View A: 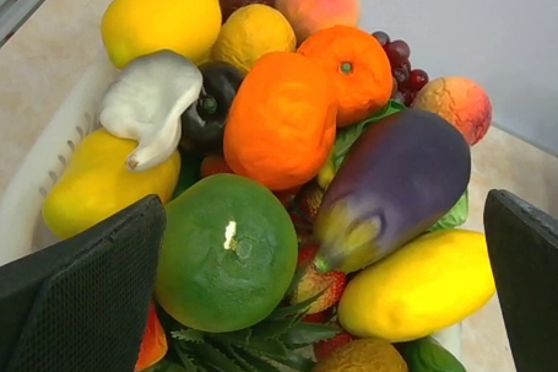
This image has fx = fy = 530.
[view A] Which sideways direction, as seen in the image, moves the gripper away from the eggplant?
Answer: left
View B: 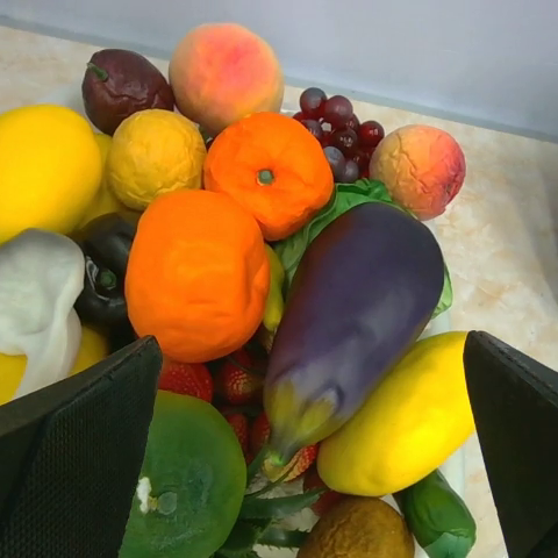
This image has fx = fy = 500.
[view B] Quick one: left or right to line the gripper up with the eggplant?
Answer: right
